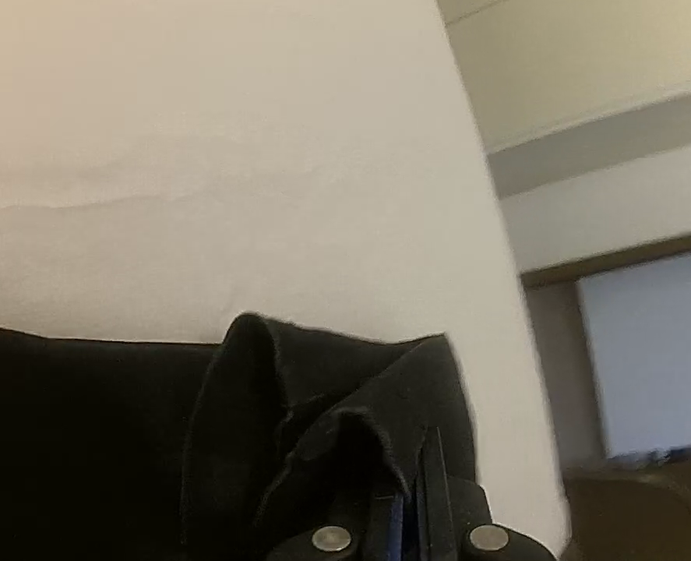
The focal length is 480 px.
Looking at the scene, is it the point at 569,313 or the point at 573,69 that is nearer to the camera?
the point at 573,69

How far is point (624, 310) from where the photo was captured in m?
1.615

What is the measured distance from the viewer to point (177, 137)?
0.636 ft

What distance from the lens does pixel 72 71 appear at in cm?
16.4

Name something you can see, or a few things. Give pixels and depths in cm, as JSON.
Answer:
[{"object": "white bed", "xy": [113, 90], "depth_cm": 17.7}]

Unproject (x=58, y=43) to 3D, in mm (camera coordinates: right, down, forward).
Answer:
(-126, -103, 159)

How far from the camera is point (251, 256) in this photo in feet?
0.694

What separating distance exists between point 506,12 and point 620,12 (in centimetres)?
33.2

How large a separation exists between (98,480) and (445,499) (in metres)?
0.107

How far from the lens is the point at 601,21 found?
3.458ft

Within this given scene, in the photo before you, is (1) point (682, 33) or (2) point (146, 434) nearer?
(2) point (146, 434)

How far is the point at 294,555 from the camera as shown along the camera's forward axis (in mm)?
75

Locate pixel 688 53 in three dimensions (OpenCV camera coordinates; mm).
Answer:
(892, -659, 949)

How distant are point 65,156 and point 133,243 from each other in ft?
0.148

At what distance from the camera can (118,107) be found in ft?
0.580

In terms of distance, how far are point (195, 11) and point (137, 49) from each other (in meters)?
0.050

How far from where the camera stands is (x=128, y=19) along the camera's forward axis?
7.41 inches

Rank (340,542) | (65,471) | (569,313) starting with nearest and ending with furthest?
(340,542) → (65,471) → (569,313)
